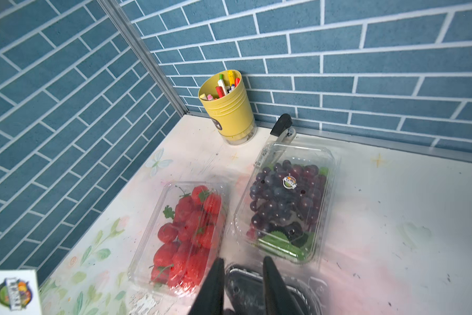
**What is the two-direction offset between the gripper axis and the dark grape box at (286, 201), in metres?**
right: 0.079 / down: 0.099

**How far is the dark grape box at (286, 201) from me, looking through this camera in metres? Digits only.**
0.298

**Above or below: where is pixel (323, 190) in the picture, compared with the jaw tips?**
above

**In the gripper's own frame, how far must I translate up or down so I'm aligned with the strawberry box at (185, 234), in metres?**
down: 0.191

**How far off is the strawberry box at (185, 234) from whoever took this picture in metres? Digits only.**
0.357

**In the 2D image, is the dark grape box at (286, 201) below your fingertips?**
no

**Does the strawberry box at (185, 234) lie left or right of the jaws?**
left

